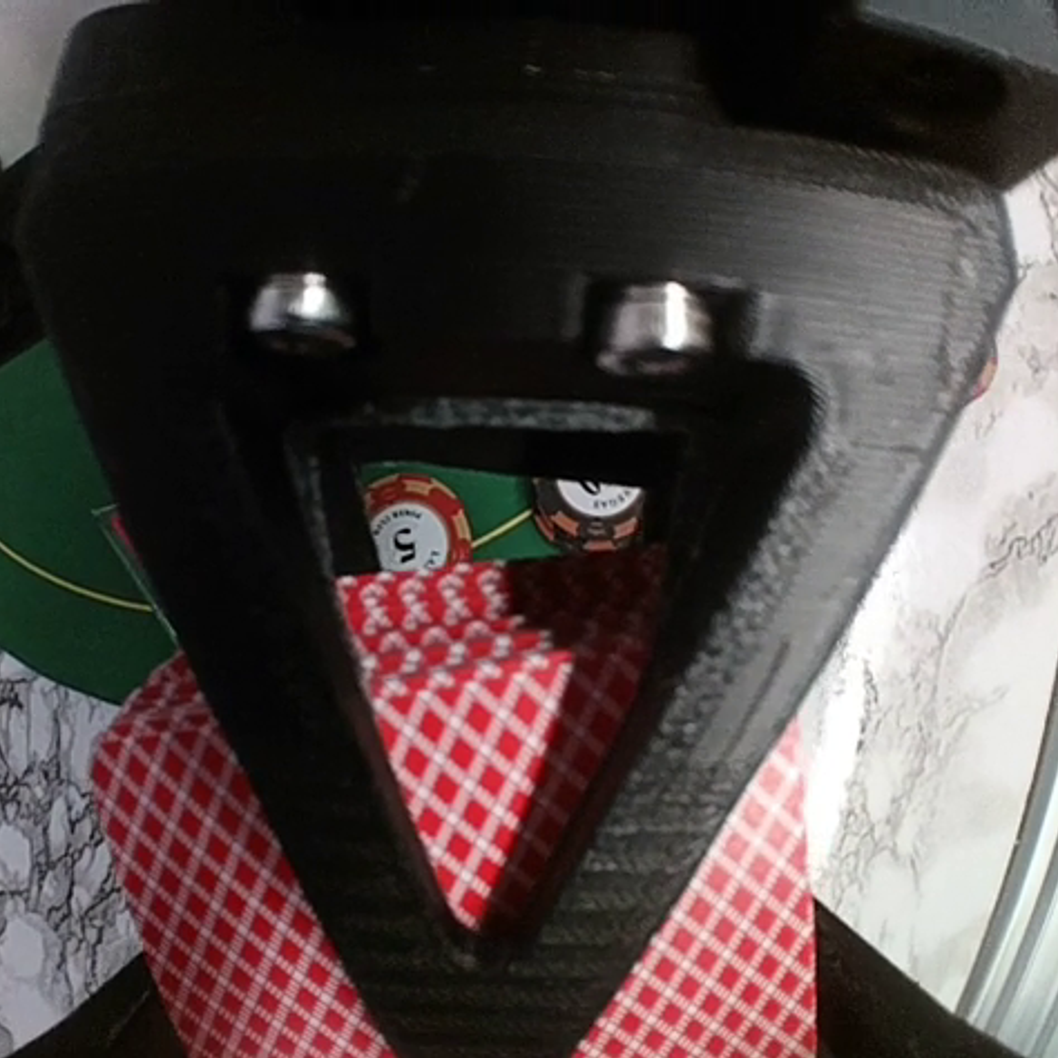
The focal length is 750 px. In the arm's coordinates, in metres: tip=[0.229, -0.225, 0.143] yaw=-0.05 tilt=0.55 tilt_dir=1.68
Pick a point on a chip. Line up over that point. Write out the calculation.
Chip: pixel (420, 525)
Where the gripper would land: (547, 769)
Error right in the picture ≈ -0.036 m
Error up in the picture ≈ 0.075 m
Picture right, in the arm's axes = (cos(yaw), sin(yaw)) = (cos(-0.05), sin(-0.05)) = (0.999, -0.050)
Picture up, in the arm's axes = (-sin(yaw), cos(yaw)) = (0.050, 0.999)
Move = error right * picture right + error up * picture up = -0.036 * (0.999, -0.050) + 0.075 * (0.050, 0.999) = (-0.032, 0.077) m
Goal = tip + move = (0.229, -0.225) + (-0.032, 0.077) = (0.197, -0.148) m
Length of the move = sqrt((-0.032)^2 + 0.077^2) = 0.083 m
Lined up to begin with (within 0.02 m)? 0.083 >= 0.02, so no
